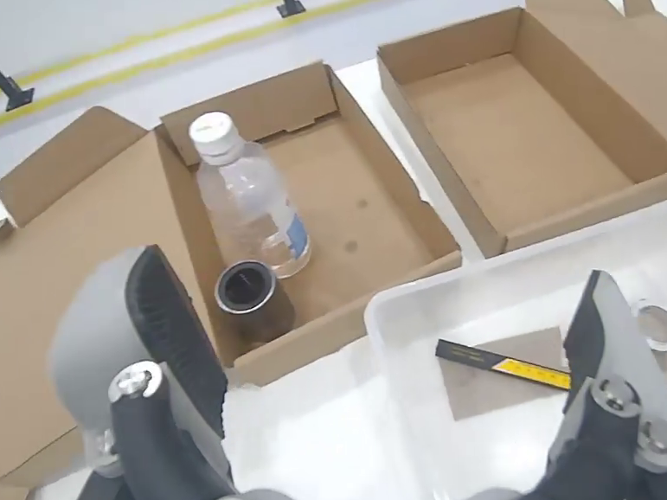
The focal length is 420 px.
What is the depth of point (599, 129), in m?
0.48
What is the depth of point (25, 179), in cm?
45.0
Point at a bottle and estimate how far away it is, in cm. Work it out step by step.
Pixel: (255, 222)
Opposite edges: (210, 211), (282, 179)
Size in the image = sqrt((282 - 210)^2 + (211 - 179)^2) = 79 px
True size ≈ 6.3 cm
Depth = focal length * true size / size in the image = 420 * 6.3 / 79 = 33.5 cm
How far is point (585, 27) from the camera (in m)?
0.54
